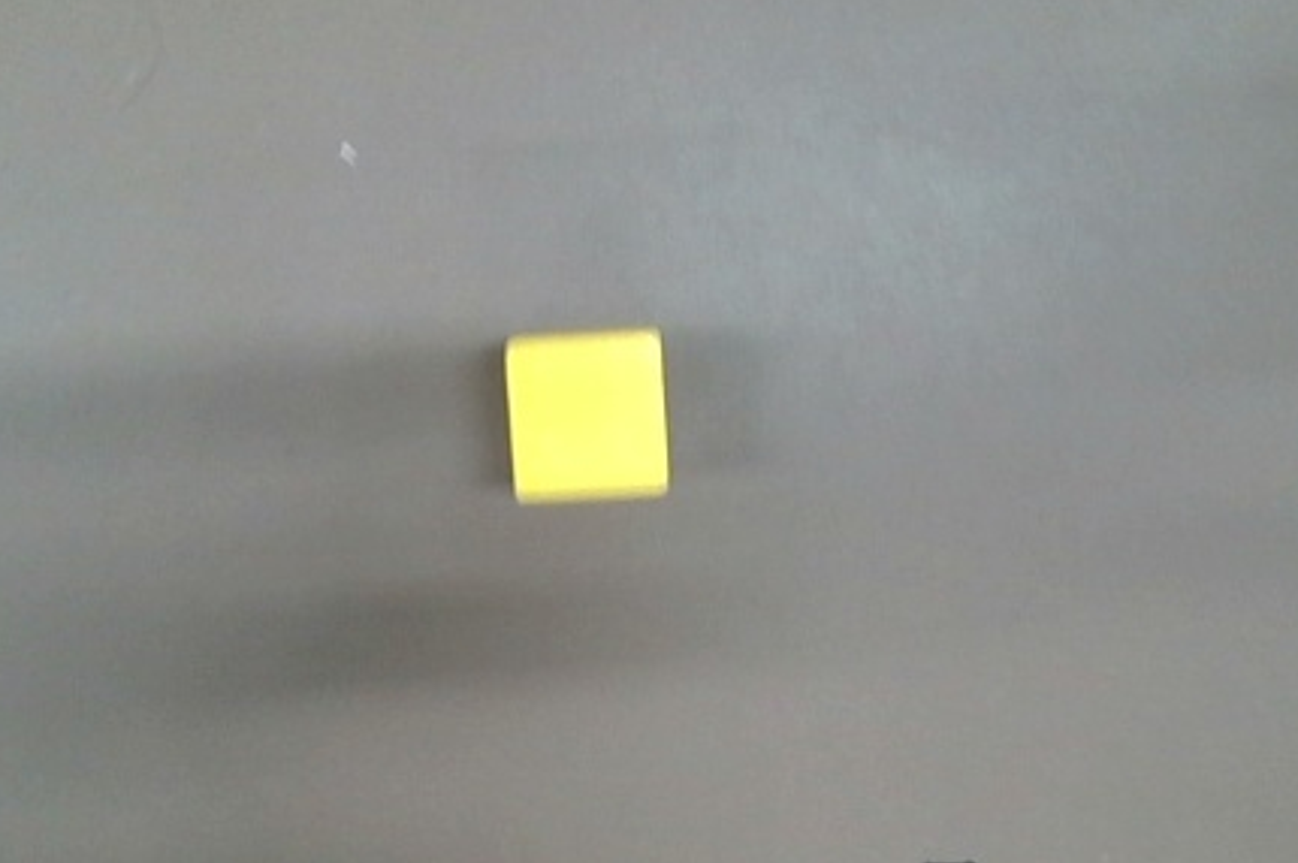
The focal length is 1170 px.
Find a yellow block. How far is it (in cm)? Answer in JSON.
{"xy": [584, 390], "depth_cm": 37.3}
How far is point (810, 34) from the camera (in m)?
0.399
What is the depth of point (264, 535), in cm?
42.1
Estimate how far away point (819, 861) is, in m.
0.444
